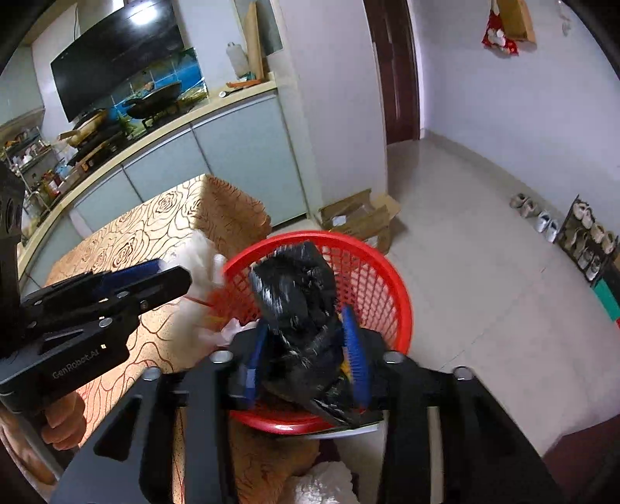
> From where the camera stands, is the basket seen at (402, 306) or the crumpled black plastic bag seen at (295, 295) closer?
The crumpled black plastic bag
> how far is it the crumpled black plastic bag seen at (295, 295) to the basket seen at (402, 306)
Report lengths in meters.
0.115m
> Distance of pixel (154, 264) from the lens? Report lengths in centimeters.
14.8cm
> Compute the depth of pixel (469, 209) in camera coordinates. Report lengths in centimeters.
115.5cm
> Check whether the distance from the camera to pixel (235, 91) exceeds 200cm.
No
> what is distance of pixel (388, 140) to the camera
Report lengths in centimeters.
183.8cm
